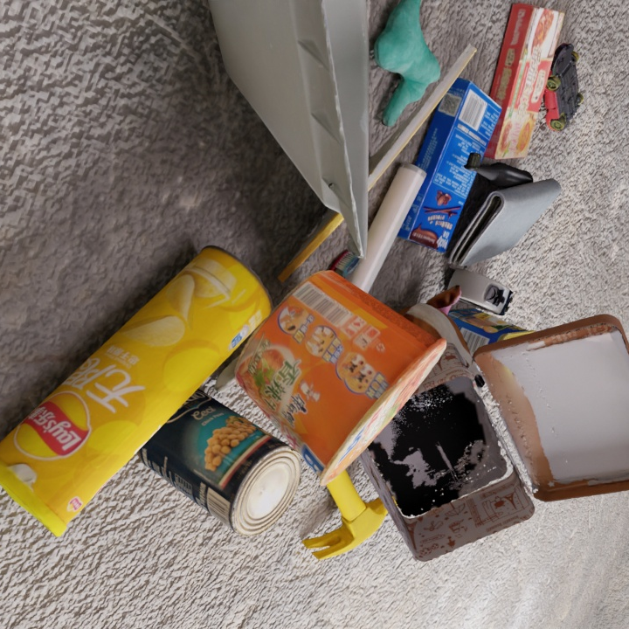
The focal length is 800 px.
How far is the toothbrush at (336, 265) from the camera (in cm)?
69.7
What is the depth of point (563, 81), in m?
0.886
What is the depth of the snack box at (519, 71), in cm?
83.7
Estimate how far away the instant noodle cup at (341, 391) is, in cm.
64.0
